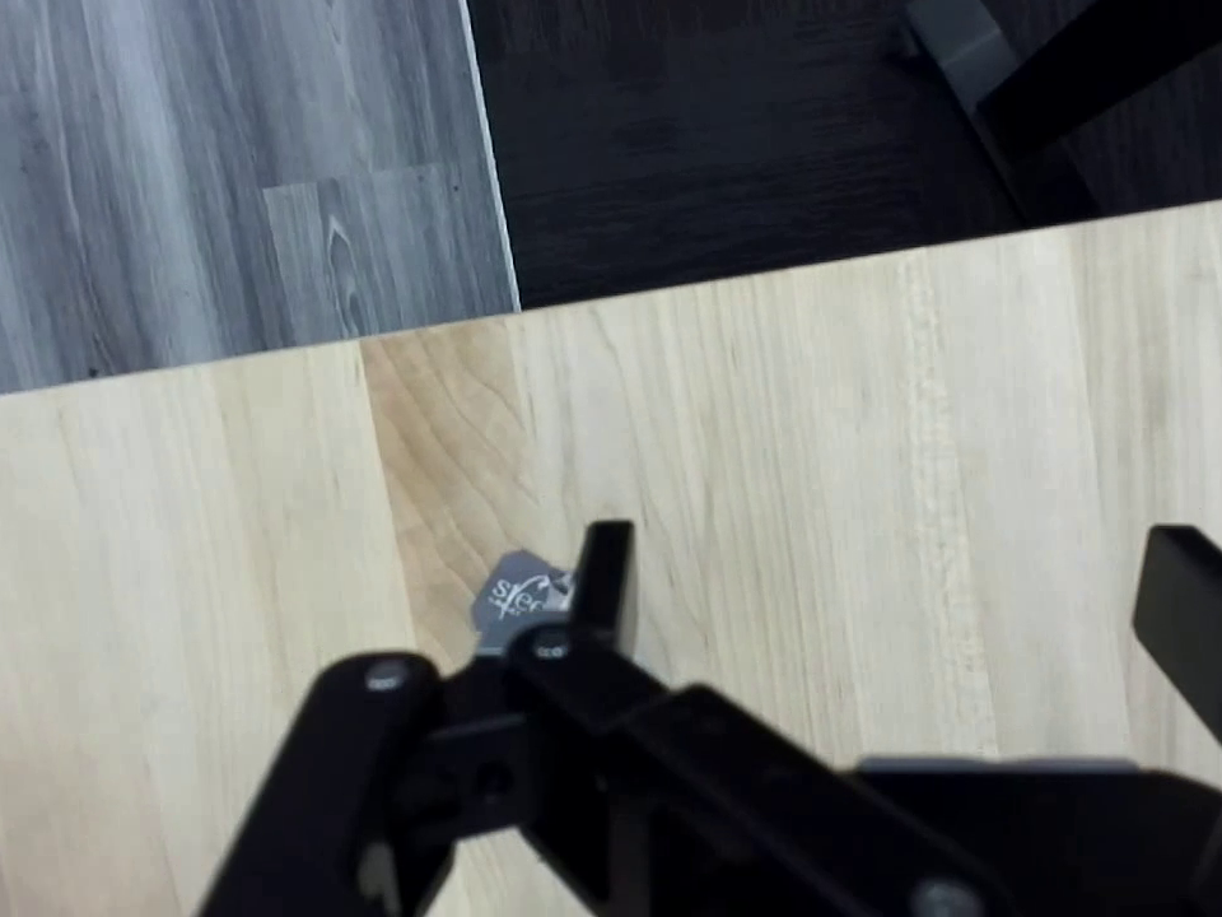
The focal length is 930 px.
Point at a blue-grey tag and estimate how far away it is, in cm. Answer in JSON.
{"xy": [521, 603], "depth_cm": 27.8}
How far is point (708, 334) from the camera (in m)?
0.276
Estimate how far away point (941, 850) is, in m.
0.074
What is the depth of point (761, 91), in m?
1.108
